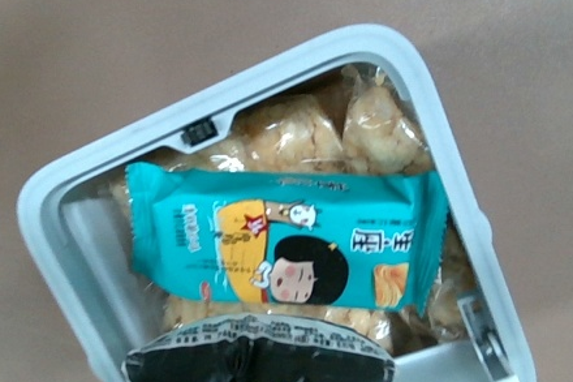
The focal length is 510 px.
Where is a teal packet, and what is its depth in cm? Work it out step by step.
Position in the image: (352, 241)
Edge pixels: (134, 232), (442, 242)
Apparent span = sqrt((442 - 134)**2 + (242 - 232)**2) = 308 px
True span ~ 11.2 cm
Depth = focal length * true span / apparent span = 510 * 11.2 / 308 = 18.5 cm
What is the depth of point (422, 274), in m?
0.18
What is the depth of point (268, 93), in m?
0.16
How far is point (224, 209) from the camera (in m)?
0.18
